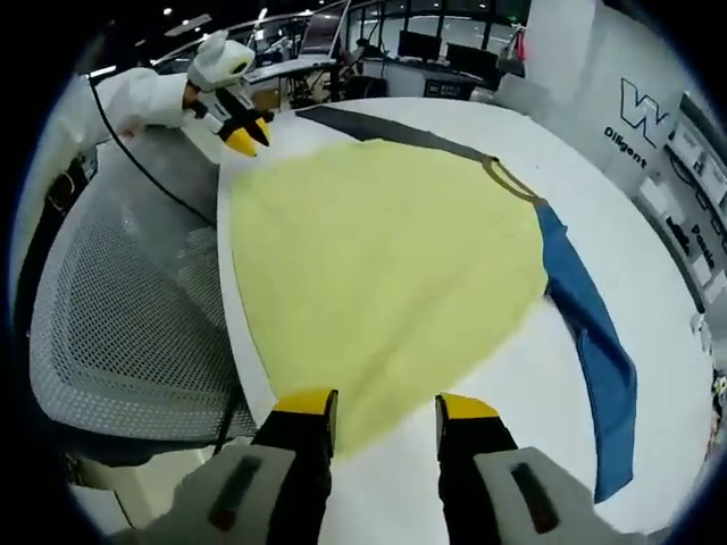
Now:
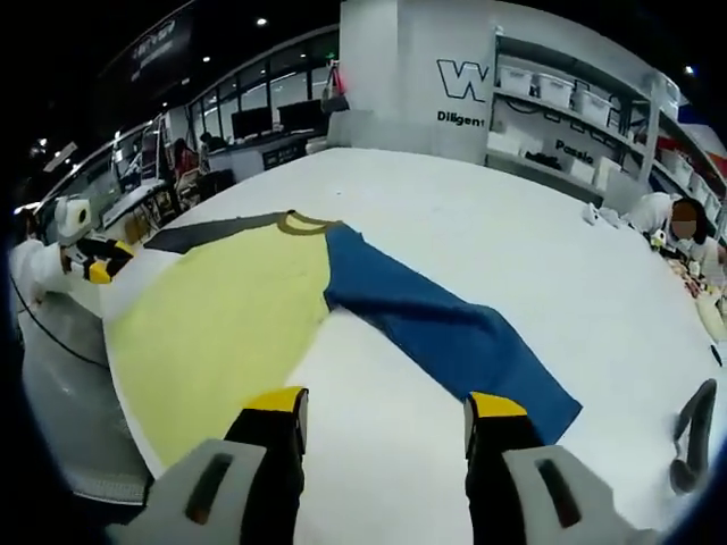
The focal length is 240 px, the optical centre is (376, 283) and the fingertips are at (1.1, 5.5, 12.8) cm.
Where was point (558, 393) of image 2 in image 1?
[628, 461]
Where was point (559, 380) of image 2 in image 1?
[634, 451]
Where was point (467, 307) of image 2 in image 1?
[622, 350]
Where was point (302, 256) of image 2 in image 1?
[513, 216]
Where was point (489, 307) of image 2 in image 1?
[632, 360]
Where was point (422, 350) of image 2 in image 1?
[592, 375]
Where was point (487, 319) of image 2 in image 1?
[629, 370]
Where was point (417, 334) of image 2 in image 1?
[592, 356]
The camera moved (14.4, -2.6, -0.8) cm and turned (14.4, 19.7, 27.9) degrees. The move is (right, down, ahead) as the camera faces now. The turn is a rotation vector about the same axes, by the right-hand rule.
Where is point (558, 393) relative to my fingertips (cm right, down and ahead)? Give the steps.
In image 1: (628, 461)
Lens distortion: too large to triangulate
Depth ≈ 16.9 cm
Right of the camera ≈ 18.0 cm
Down from the camera ≈ 10.9 cm
Offset = (right, down, depth) − fingertips = (18.0, 10.9, 16.9) − (1.1, 5.5, 12.8) = (16.9, 5.4, 4.1) cm
Would closing now pinch that exact spot? no
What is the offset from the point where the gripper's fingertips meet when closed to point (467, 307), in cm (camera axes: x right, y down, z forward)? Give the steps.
In image 1: (622, 350)
Lens distortion: too large to triangulate
Depth ≈ 24.9 cm
Right of the camera ≈ 9.9 cm
Down from the camera ≈ 2.5 cm
Offset = (right, down, depth) − fingertips = (9.9, 2.5, 24.9) − (1.1, 5.5, 12.8) = (8.8, -3.0, 12.1) cm
Would closing now pinch that exact spot? no
